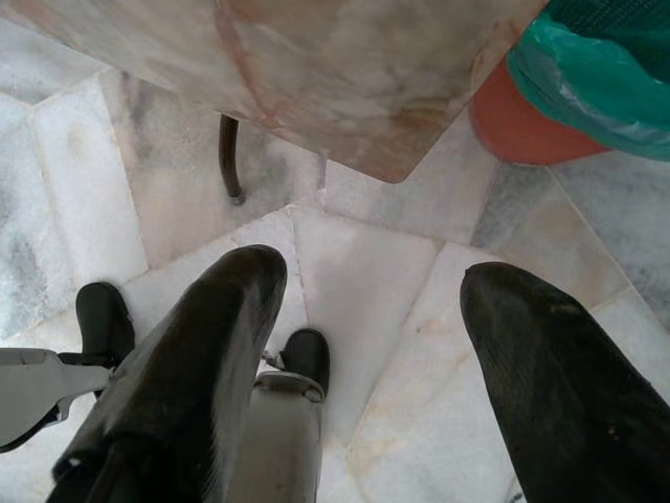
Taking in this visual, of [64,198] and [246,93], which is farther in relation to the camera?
[64,198]

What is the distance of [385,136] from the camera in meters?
0.29

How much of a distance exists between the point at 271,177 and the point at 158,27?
0.37 meters

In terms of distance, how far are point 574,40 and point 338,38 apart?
0.857ft

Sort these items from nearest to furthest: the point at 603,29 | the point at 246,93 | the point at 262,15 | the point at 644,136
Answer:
the point at 262,15 → the point at 246,93 → the point at 644,136 → the point at 603,29

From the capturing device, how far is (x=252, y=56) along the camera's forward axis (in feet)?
0.84

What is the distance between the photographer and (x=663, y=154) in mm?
384

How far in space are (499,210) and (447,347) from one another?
0.22 m

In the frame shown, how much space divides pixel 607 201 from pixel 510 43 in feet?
1.94

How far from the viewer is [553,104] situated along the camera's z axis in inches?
15.57

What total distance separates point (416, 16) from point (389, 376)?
545 mm

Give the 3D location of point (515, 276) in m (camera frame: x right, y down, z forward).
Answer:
(0.038, 0.006, 0.087)

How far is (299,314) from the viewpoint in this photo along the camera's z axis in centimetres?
63.5

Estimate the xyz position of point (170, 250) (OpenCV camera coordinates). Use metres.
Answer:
(-0.248, 0.007, 0.641)

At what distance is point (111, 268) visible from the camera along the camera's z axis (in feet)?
2.10

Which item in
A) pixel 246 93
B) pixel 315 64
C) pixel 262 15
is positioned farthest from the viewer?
pixel 246 93

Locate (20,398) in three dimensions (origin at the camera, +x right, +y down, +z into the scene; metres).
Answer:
(-0.309, 0.150, 0.416)

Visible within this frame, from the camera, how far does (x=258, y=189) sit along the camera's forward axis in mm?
643

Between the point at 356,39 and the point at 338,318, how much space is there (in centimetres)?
48.2

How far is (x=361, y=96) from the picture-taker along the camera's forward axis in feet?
0.82

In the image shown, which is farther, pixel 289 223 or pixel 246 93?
pixel 289 223

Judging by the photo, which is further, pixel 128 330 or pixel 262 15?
pixel 128 330

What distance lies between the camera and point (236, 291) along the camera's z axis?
0.246 ft
